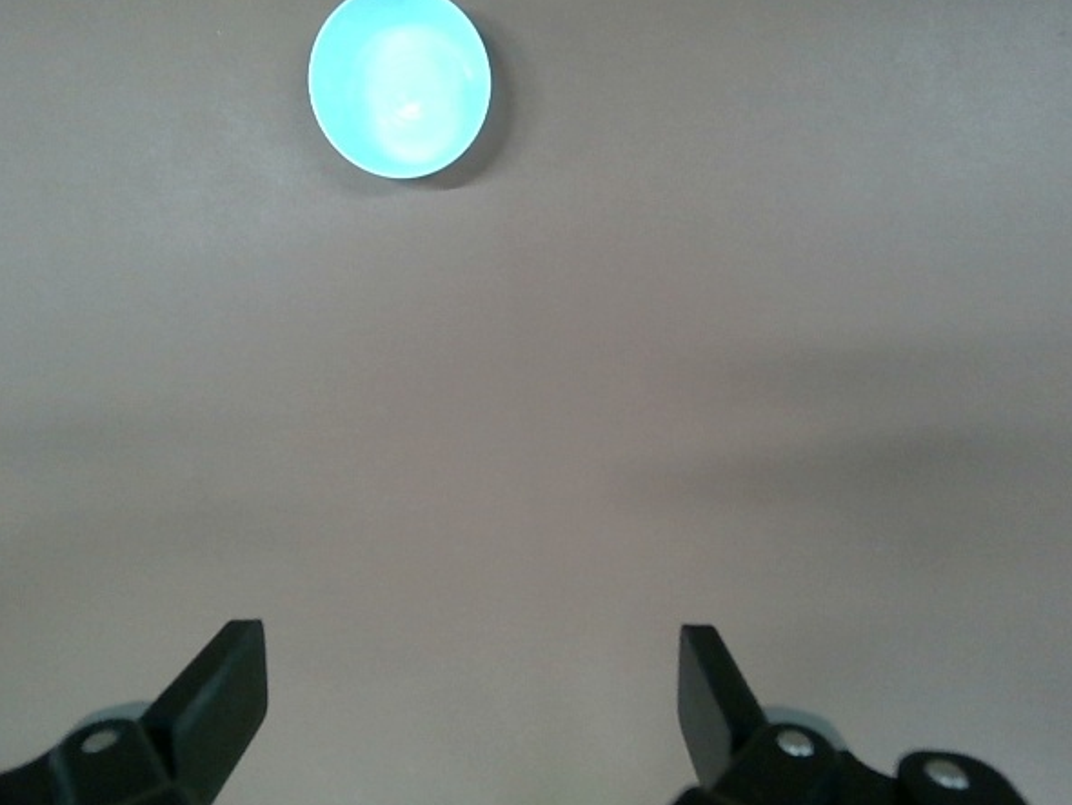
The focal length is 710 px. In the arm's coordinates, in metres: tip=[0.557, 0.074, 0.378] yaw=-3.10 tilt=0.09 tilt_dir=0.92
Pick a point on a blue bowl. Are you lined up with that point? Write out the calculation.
Blue bowl: at (398, 80)
Spot straight below the gripper: (536, 370)
Error right in the image: about -0.091 m
Error up in the image: about 0.207 m
Image right, in the arm's axes = (cos(yaw), sin(yaw)) = (cos(-3.10), sin(-3.10)) = (-0.999, -0.042)
Image up, in the arm's axes = (-sin(yaw), cos(yaw)) = (0.042, -0.999)
Move = error right * image right + error up * image up = -0.091 * (-0.999, -0.042) + 0.207 * (0.042, -0.999) = (0.100, -0.203) m
New position = tip + move = (0.557, 0.074) + (0.100, -0.203) = (0.657, -0.129) m
Length of the move = sqrt(0.100^2 + (-0.203)^2) = 0.226 m
Lined up (within 0.02 m)? 0.226 >= 0.02, so no
